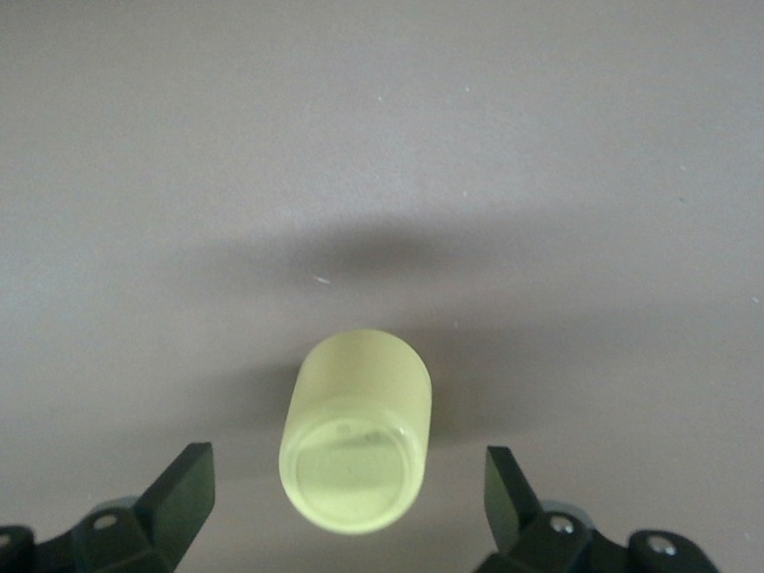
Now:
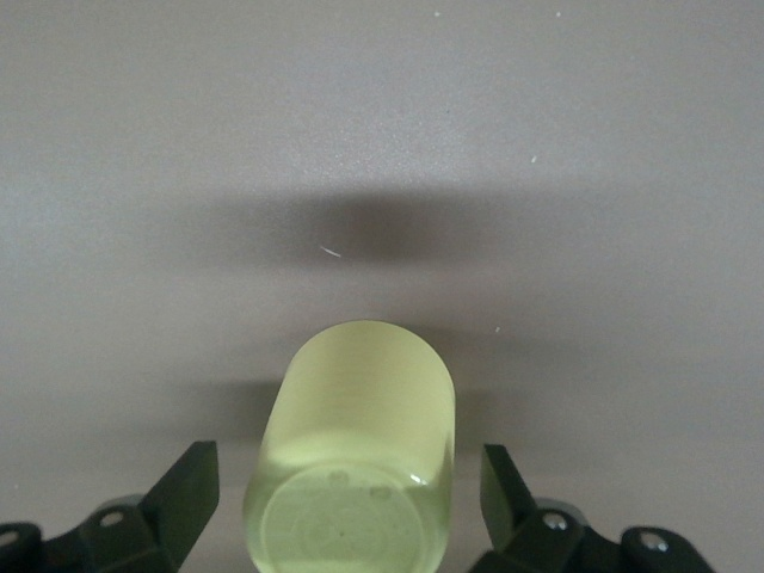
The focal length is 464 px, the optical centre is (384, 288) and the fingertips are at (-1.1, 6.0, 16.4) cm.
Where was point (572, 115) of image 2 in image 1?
[490, 159]
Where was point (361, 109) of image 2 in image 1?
[332, 171]
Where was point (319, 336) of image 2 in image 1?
[320, 345]
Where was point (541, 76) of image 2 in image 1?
[462, 134]
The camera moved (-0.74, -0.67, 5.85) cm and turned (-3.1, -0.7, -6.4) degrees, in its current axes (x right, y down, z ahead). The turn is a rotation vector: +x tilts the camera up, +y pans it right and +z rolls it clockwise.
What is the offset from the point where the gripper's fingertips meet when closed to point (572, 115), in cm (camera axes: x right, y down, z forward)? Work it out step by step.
In image 1: (490, 159)
Lens distortion: small
With the camera's turn undone = (490, 159) rotated by (3.1, 0.7, 6.4) degrees = (513, 144)
Shift in x = 513 - 572 = -59 px
Pixels from centre = 513 - 384 = 129 px
Depth = (focal length * move right - pixels from centre * move ahead) / shift = (464 * (-0.74) - 129 * 5.85) / (-59) = (-343.36 - 754.65) / (-59) = -1098.01 / (-59) = 18.6 cm
Right of the camera = (x - centre x) * depth / focal length = (572 - 384) * 18.6 / 464 = 7.5 cm
Down from the camera = (y - centre y) * depth / focal length = (115 - 288) * 18.6 / 464 = -6.9 cm
From the fingertips = (right, down, depth) - fingertips = (7.5, -6.9, 18.6) - (-1.1, 6.0, 16.4) = (8.6, -12.9, 2.2) cm
Between the fingers? no
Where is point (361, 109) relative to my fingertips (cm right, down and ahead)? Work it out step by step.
In image 1: (332, 171)
Lens distortion: small
With the camera's turn undone = (332, 171) rotated by (3.1, 0.7, 6.4) degrees = (352, 139)
Shift in y = 139 - 109 = 30 px
Pixels from centre = 139 - 288 = -149 px
Depth = (focal length * move down - pixels from centre * move ahead) / shift = (464 * (-0.67) - (-149) * 5.85) / 30 = (-310.88 - (-871.65)) / 30 = 560.77 / 30 = 18.7 cm
Right of the camera = (x - centre x) * depth / focal length = (361 - 384) * 18.7 / 464 = -0.9 cm
Down from the camera = (y - centre y) * depth / focal length = (109 - 288) * 18.7 / 464 = -7.2 cm
From the fingertips = (right, down, depth) - fingertips = (-0.9, -7.2, 18.7) - (-1.1, 6.0, 16.4) = (0.2, -13.2, 2.3) cm
Between the fingers? no
